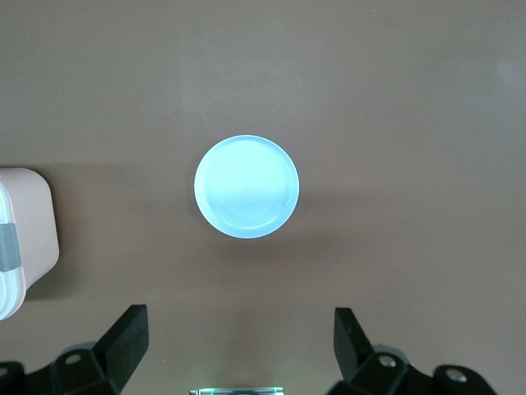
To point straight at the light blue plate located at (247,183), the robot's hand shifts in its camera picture up.
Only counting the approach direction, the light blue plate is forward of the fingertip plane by 41.8 cm.
